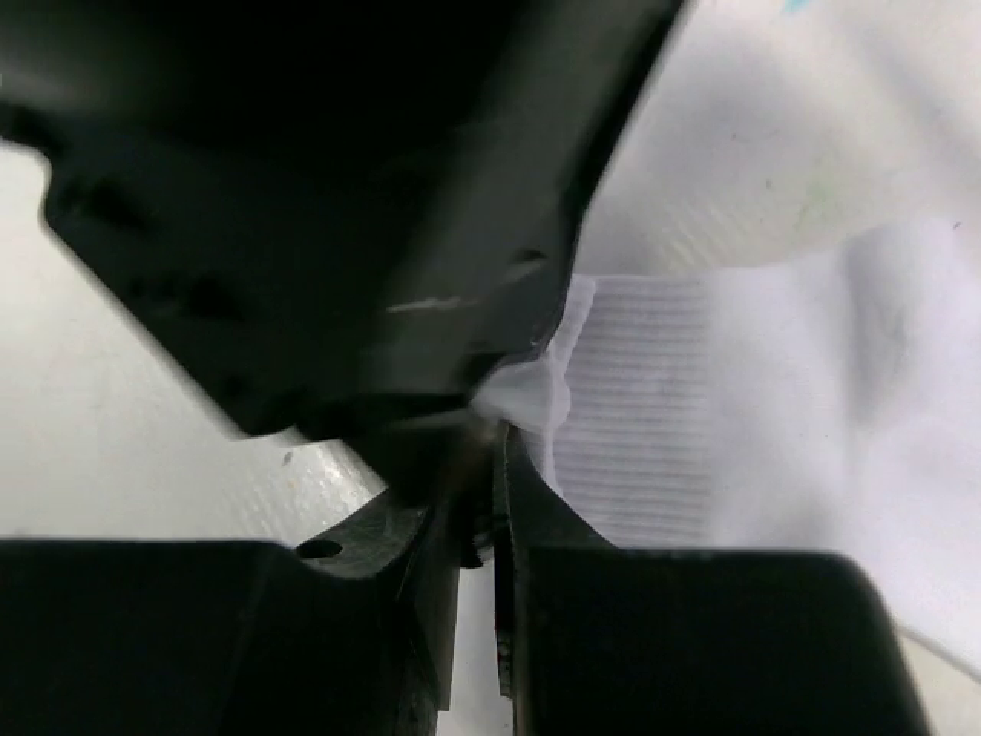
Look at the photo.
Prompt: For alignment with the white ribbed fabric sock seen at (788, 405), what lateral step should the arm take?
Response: Right 7.9 cm

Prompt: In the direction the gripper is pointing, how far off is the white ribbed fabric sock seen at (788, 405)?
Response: 1.1 cm

